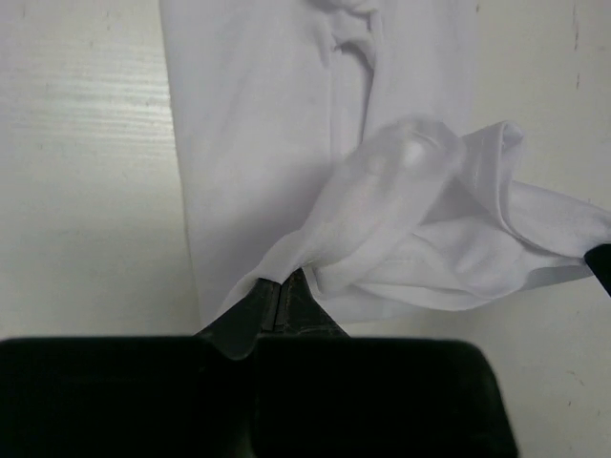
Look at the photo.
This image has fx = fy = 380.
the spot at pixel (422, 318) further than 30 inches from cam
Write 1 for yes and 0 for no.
0

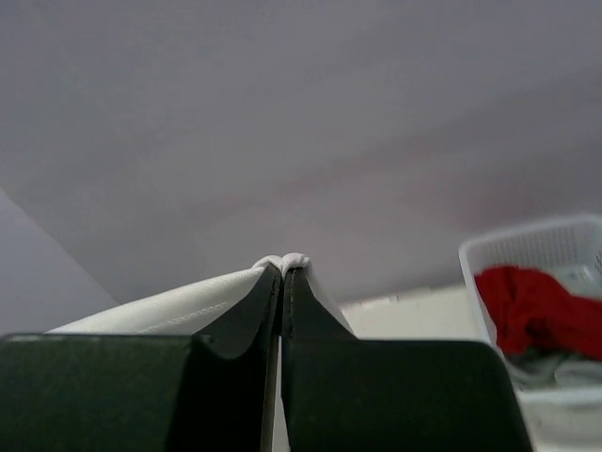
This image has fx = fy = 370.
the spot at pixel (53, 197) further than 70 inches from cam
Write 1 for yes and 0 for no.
0

